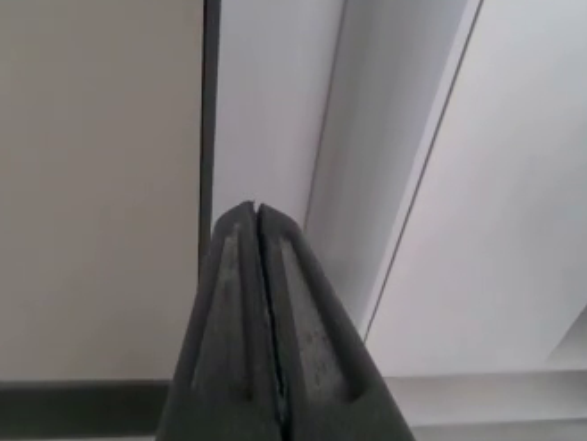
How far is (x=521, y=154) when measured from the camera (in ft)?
1.694

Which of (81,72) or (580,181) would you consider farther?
(580,181)

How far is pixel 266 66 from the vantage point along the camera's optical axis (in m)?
0.705

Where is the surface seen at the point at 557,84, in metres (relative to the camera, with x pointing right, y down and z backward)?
(0.197, -0.102, -0.481)

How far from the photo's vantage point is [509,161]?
518 mm

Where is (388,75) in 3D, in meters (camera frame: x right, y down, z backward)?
(0.084, -0.132, -0.561)

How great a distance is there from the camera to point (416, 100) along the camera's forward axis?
502 mm

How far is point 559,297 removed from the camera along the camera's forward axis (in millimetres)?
646

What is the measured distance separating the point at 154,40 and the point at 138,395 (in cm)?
44.7

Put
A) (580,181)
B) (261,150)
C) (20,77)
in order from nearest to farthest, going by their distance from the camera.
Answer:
(20,77) < (580,181) < (261,150)

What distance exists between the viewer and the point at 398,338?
65.1 centimetres

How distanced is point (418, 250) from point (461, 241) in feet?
0.130

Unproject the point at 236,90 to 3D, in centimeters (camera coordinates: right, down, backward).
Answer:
(-7.1, -15.6, -71.1)

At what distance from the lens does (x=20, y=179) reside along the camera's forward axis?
1.439 feet

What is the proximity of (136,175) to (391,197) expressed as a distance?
23.2cm

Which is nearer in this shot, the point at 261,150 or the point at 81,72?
the point at 81,72

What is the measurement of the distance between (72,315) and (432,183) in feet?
1.156

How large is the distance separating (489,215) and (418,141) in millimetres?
109

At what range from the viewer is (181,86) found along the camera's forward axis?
423mm

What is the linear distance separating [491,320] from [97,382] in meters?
0.430

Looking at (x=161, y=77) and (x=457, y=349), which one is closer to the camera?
(x=161, y=77)

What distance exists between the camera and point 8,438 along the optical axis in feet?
2.138

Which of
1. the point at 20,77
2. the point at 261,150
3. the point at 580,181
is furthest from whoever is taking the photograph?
the point at 261,150
